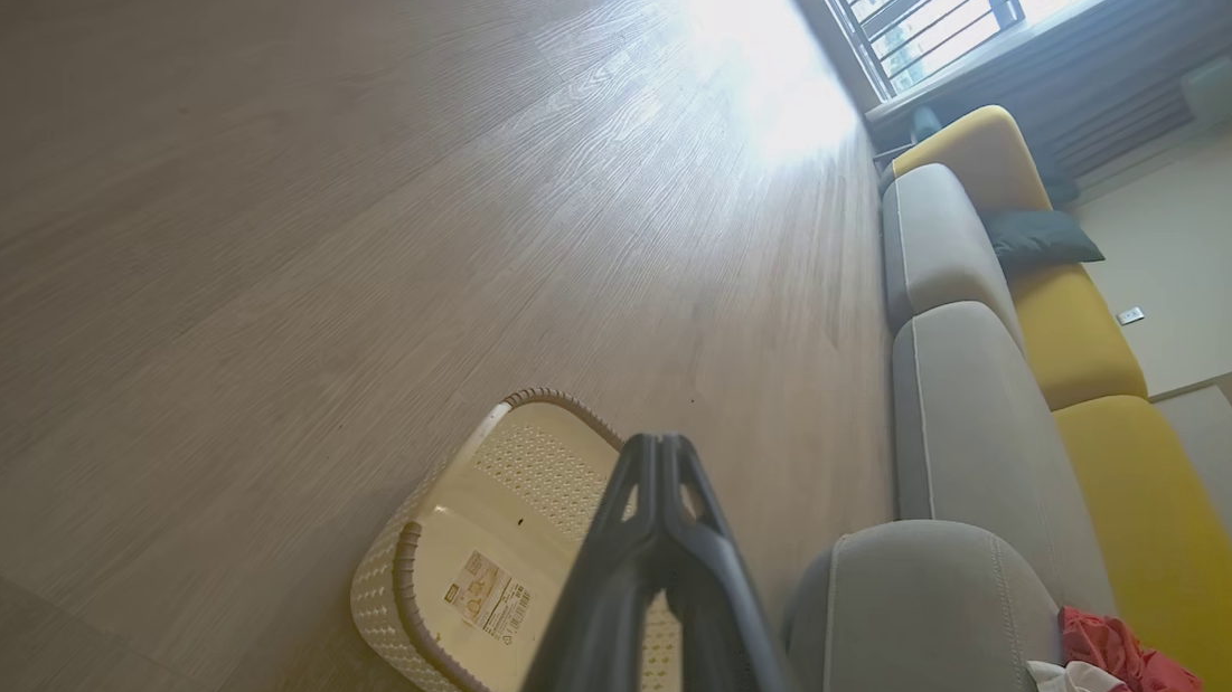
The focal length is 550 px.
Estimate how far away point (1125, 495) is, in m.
1.56
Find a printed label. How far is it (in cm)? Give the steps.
Position in the image: (486, 593)
Endpoints: (457, 577), (523, 619)
Apparent size = √((523 − 457)² + (619 − 577)²) = 78 px
Actual size ≈ 7.6 cm
Distance from the camera = focal length × actual size / apparent size = 550 × 7.6 / 78 = 53.6 cm
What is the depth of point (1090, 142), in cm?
332.0
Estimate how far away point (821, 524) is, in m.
1.08
